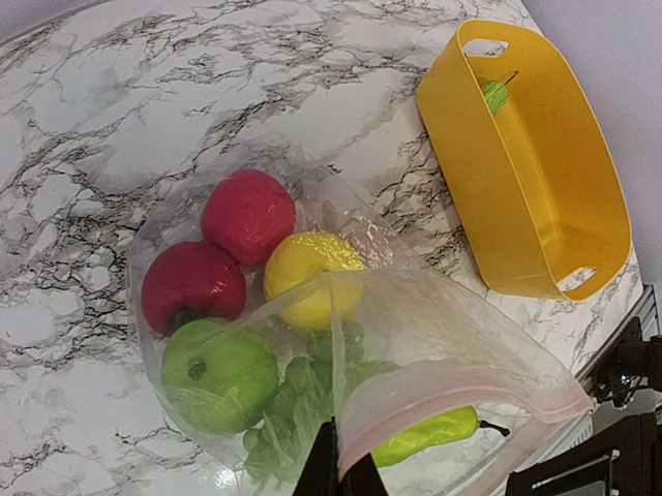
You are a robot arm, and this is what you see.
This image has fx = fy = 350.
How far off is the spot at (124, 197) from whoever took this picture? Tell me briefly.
The z-distance from the camera to the spot at (124, 197) is 280mm.
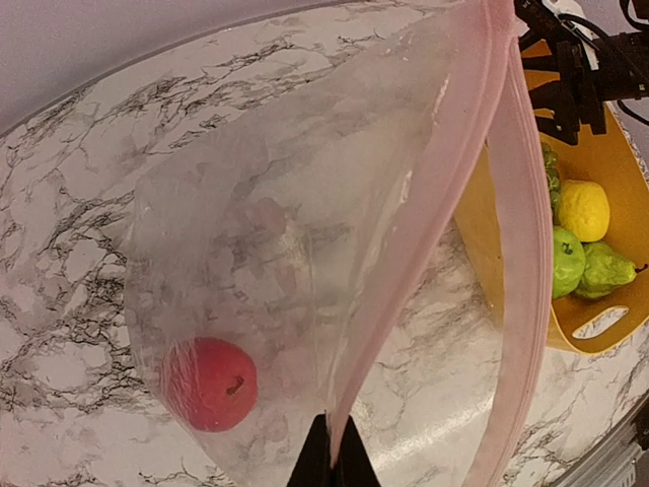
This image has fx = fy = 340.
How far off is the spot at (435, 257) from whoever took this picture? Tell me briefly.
The z-distance from the camera to the spot at (435, 257) is 338mm.
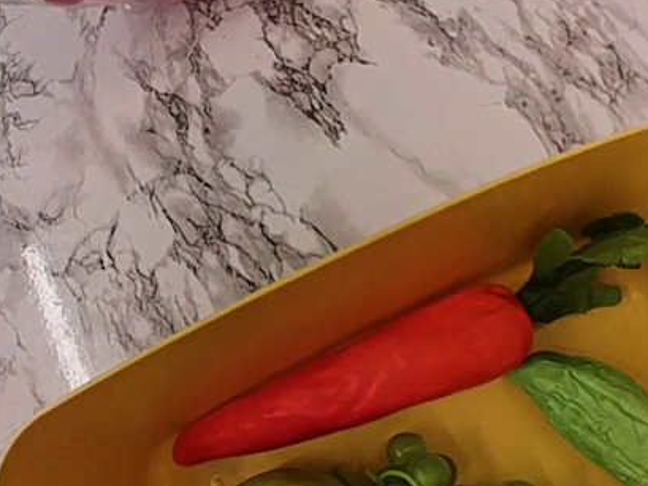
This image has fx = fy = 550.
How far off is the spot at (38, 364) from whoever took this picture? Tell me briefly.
The z-distance from the camera to the spot at (38, 364) is 282mm.
